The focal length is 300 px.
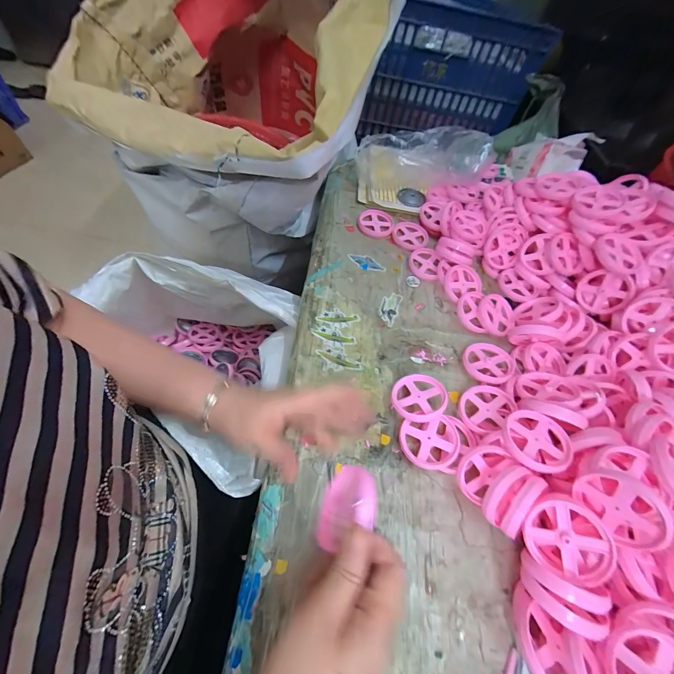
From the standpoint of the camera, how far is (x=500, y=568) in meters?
0.297

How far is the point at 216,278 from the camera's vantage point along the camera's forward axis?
18.83 inches

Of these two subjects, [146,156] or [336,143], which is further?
[146,156]

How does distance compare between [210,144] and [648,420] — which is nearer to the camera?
[648,420]

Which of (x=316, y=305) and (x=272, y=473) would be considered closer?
(x=272, y=473)

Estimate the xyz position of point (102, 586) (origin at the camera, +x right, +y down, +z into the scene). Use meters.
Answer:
(-0.135, 0.144, 0.175)

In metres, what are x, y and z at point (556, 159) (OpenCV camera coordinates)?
(0.488, -0.396, 0.676)

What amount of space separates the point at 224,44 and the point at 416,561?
1.203m

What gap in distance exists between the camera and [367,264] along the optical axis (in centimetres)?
51.2

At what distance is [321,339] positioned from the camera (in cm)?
42.1

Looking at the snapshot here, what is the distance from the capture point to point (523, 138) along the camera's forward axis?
2.643 feet

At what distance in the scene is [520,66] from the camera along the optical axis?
0.993 m

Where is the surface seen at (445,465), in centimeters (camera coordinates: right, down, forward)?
(11.7, 13.9, 32.8)

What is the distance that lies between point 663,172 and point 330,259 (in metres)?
0.686

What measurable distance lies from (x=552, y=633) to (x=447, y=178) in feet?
2.214

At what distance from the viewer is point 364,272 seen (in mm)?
501

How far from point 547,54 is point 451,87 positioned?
295mm

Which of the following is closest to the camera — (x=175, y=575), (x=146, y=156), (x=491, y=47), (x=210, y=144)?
(x=175, y=575)

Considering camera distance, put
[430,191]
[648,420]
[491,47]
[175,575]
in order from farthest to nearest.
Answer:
[491,47], [430,191], [648,420], [175,575]

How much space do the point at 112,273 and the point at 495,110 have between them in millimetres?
1281

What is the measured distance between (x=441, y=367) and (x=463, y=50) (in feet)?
3.782

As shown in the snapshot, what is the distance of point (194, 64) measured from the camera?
0.713 m

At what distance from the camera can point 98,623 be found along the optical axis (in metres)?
0.168
